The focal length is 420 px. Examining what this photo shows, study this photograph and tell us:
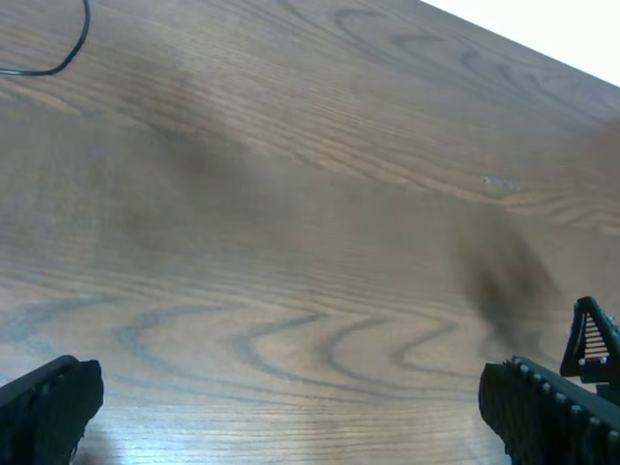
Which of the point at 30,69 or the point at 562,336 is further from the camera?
the point at 562,336

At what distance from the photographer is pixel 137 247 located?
40.8 cm

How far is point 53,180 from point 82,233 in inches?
2.29

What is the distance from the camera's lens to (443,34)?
0.701 metres

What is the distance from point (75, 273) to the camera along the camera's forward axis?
379 millimetres

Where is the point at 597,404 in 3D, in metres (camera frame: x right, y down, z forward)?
(0.047, 0.028, 0.070)

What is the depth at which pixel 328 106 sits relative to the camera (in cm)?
55.7

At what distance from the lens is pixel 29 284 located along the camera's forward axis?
0.360 m

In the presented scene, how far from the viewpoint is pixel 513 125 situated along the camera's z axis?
71.8 cm

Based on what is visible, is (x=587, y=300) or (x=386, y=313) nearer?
(x=587, y=300)

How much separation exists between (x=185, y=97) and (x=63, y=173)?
15.6 cm

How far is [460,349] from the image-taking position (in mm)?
547

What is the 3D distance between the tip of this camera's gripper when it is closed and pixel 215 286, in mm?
350

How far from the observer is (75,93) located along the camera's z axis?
0.420m

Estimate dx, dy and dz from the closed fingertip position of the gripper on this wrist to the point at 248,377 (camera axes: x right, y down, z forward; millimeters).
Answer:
(-58, 114, 328)

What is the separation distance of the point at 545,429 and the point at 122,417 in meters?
0.382

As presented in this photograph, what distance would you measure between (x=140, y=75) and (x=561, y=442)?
19.41 inches

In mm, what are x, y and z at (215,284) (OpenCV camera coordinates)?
(-99, 54, 432)

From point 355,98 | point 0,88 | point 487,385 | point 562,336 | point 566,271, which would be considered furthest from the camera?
point 566,271

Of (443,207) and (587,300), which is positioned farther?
(443,207)

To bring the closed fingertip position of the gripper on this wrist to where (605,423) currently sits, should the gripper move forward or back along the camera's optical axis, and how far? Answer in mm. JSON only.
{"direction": "back", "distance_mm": 29}

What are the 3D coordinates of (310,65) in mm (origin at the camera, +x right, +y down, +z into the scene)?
(0, -224, 562)

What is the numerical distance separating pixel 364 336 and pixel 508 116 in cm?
47.5

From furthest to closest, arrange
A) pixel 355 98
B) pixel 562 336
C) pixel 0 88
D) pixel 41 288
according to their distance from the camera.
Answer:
pixel 562 336 → pixel 355 98 → pixel 0 88 → pixel 41 288

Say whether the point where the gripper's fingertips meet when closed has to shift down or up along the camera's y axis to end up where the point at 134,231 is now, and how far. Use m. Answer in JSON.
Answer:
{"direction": "up", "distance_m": 0.034}

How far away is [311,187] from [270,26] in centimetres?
22.7

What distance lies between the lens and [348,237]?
51.8cm
